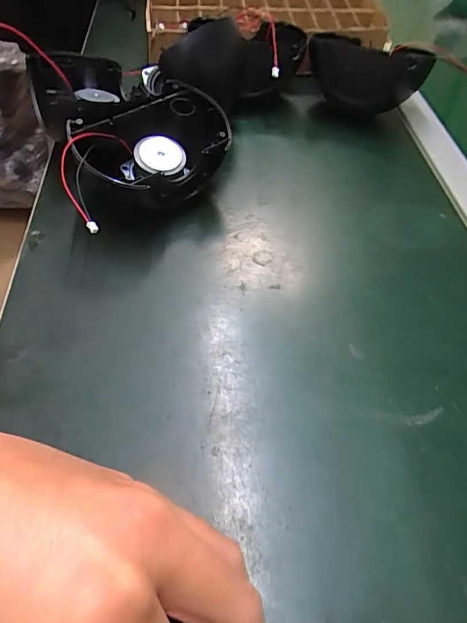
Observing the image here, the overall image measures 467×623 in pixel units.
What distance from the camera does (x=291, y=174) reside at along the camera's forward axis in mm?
432

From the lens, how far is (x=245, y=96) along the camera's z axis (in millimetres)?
473

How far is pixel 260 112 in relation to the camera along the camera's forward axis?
0.484 m

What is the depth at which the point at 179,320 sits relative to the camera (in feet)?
1.023

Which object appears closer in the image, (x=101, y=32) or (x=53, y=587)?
(x=53, y=587)

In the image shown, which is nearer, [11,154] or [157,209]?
[157,209]

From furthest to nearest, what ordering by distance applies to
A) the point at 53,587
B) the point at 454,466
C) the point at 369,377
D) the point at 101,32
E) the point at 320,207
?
1. the point at 101,32
2. the point at 320,207
3. the point at 369,377
4. the point at 454,466
5. the point at 53,587

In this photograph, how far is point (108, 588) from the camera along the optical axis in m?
0.103

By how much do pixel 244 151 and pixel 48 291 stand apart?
0.252 meters

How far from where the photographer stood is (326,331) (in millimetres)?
314

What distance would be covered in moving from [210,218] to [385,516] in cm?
26.8

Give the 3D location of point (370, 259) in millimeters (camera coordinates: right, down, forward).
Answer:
(118, -45, 361)

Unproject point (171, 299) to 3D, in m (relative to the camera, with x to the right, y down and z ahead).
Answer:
(-0.048, -0.009, 0.324)

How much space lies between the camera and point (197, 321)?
1.021ft

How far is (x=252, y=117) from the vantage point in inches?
18.74

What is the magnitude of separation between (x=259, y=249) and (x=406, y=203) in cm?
16.2

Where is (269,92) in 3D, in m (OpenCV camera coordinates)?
(0.042, -0.254, 0.486)

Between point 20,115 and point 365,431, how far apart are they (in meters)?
1.236

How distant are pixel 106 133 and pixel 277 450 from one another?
27.8cm

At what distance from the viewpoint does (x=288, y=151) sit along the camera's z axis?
0.456 metres

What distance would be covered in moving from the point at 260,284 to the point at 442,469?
178 mm

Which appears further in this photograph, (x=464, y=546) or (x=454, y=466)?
(x=454, y=466)

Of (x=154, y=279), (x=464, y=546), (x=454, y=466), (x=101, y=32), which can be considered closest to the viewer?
(x=464, y=546)
